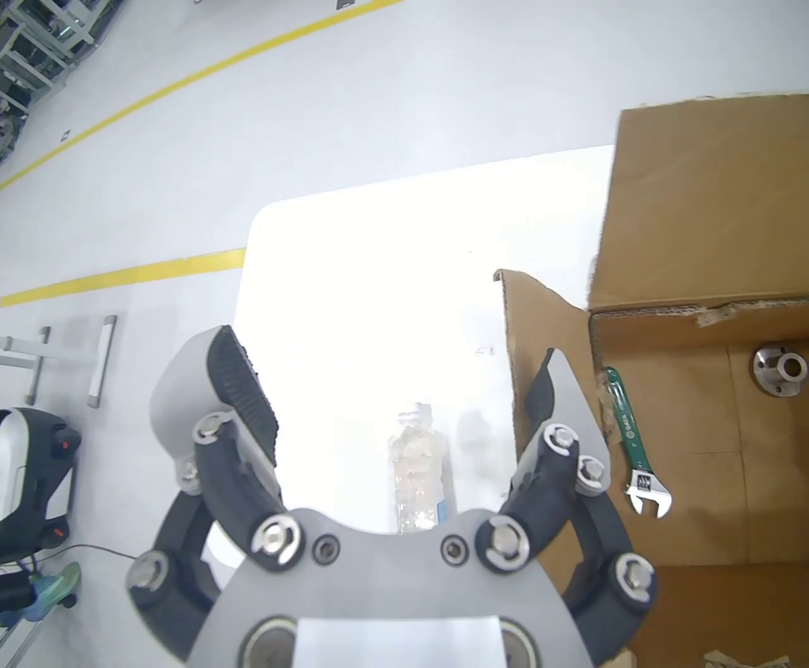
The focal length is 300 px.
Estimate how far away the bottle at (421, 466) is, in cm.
37.6
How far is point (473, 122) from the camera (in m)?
1.199
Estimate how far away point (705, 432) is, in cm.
29.3
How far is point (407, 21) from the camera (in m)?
1.441
